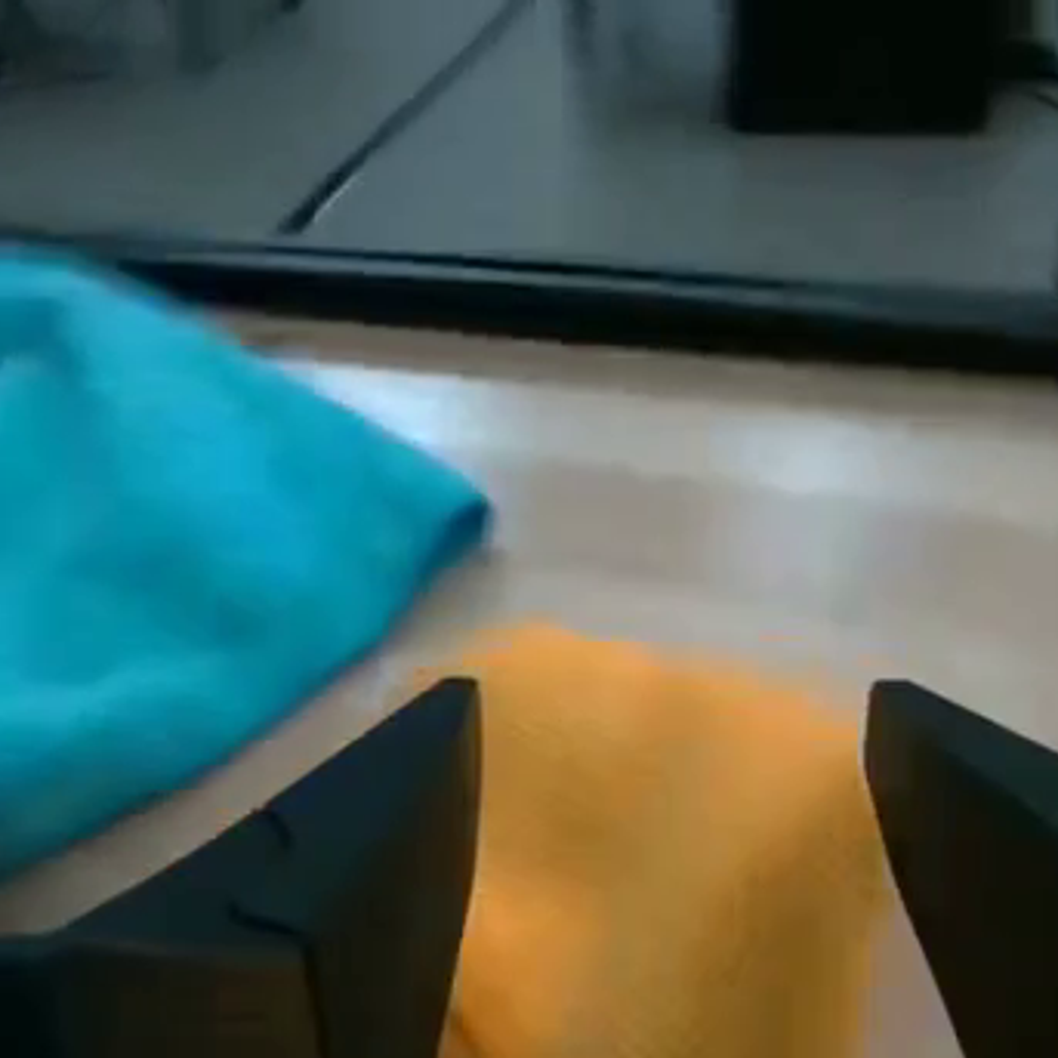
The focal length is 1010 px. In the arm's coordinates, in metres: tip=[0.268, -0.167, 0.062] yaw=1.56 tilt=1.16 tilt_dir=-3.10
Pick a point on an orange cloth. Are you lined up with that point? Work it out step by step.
Orange cloth: at (661, 982)
Going straight down, the gripper lands at: (722, 946)
Gap right in the picture ≈ -0.009 m
Gap up in the picture ≈ -0.005 m
Picture right, in the arm's axes = (cos(yaw), sin(yaw)) = (cos(1.56), sin(1.56)) = (0.011, 1.000)
Picture up, in the arm's axes = (-sin(yaw), cos(yaw)) = (-1.000, 0.011)
Move = gap right · picture right + gap up · picture up = -0.009 · (0.011, 1.000) + (-0.005) · (-1.000, 0.011) = (0.005, -0.009) m
New position = tip + move = (0.268, -0.167) + (0.005, -0.009) = (0.273, -0.176) m
Length of the move = √(0.005² + (-0.009)²) = 0.010 m
Lined up (within 0.02 m)? 0.010 < 0.02, so yes
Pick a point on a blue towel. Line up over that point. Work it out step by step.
Blue towel: at (26, 541)
Going straight down, the gripper lands at: (722, 946)
Gap right in the picture ≈ -0.157 m
Gap up in the picture ≈ 0.106 m
Picture right, in the arm's axes = (cos(yaw), sin(yaw)) = (cos(1.56), sin(1.56)) = (0.011, 1.000)
Picture up, in the arm's axes = (-sin(yaw), cos(yaw)) = (-1.000, 0.011)
Move = gap right · picture right + gap up · picture up = -0.157 · (0.011, 1.000) + 0.106 · (-1.000, 0.011) = (-0.108, -0.156) m
New position = tip + move = (0.268, -0.167) + (-0.108, -0.156) = (0.160, -0.323) m
Length of the move = √((-0.108)² + (-0.156)²) = 0.190 m
Lined up to begin with (within 0.02 m)? 0.190 ≥ 0.02, so no
